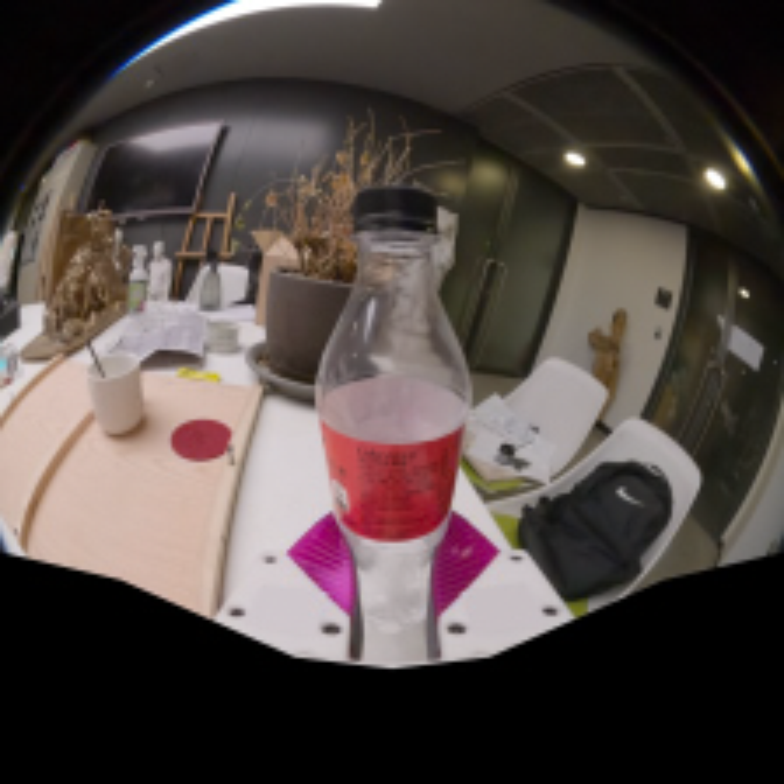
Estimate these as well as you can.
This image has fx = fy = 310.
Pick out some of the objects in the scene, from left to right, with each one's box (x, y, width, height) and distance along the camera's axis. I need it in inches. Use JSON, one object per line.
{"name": "dark red round coaster", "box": [172, 420, 59, 42], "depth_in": 13.1}
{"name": "small wooden easel", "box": [172, 192, 62, 106], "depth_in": 73.8}
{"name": "white chair", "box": [186, 262, 62, 46], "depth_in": 62.0}
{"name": "brown plant pot saucer", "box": [245, 340, 70, 62], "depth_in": 21.7}
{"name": "brown plant pot", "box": [266, 270, 88, 112], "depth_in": 17.8}
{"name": "white chair", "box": [504, 357, 105, 119], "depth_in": 44.8}
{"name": "black backpack", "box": [518, 462, 154, 140], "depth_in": 21.2}
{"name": "wooden figure sculpture", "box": [588, 308, 38, 112], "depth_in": 102.5}

